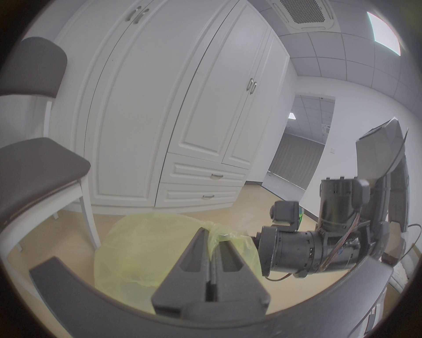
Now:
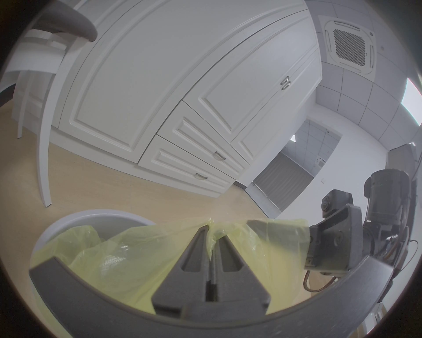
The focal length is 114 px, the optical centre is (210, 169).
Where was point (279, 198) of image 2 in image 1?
[301, 177]
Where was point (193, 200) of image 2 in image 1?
[208, 217]
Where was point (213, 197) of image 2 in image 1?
[227, 207]
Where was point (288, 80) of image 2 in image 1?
[253, 81]
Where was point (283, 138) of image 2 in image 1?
[279, 124]
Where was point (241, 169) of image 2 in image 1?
[242, 176]
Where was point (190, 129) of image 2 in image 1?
[183, 168]
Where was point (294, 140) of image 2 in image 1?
[294, 118]
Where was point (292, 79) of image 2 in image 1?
[257, 78]
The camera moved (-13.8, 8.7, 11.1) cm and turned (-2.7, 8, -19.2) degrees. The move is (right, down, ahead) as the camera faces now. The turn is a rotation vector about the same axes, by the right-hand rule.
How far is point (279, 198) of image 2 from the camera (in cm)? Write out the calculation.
Same point in image 1: (301, 177)
Lens distortion: too large to triangulate
Depth by eye ~ 549.3 cm
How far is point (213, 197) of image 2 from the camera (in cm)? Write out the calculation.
Same point in image 1: (227, 207)
Lens distortion: small
Corrected for the turn = (227, 207) rotated by (2.7, -8, 19.2) degrees = (199, 202)
Parallax in x = 199 - 213 = -14 px
Pixels from centre = 199 - 210 = -11 px
Depth = (focal length * move right - pixels from centre * move ahead) / parallax = (114 * (-13.8) - (-11) * 11.1) / (-14) = (-1573.2 - (-122.1)) / (-14) = -1451.1 / (-14) = 103.6 cm
